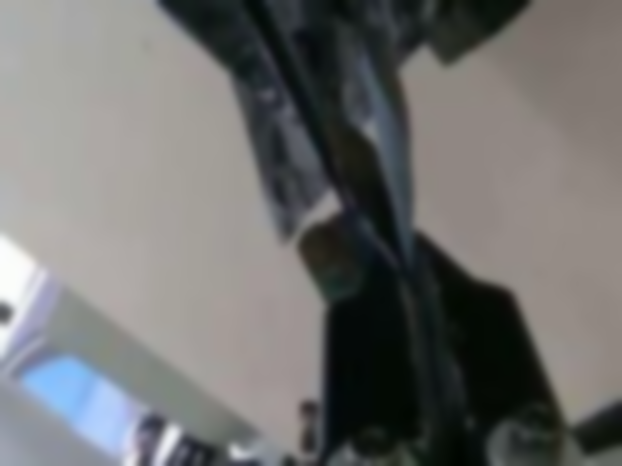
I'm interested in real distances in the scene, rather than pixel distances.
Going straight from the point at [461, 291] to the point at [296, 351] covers 21 inches.
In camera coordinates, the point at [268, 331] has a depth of 25 inches.
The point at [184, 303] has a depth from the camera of 25 inches.
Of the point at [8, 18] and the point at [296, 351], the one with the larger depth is the point at [296, 351].
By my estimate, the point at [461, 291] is 5 inches from the camera.
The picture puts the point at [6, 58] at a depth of 21 inches.
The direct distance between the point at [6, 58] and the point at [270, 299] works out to 10 inches.
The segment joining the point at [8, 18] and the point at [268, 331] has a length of 12 inches.
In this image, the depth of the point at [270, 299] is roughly 24 inches.
